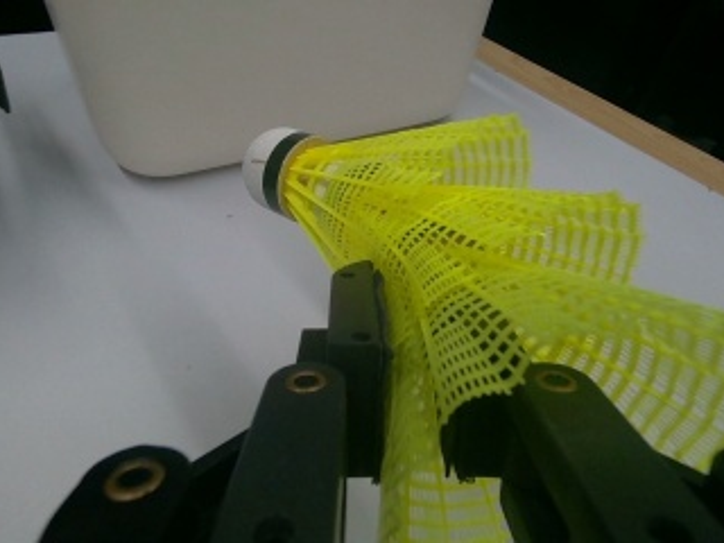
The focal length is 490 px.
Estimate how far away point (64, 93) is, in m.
0.328
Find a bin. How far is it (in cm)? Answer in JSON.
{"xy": [274, 69], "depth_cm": 25.6}
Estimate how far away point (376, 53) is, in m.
0.281
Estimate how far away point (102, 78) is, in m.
0.227
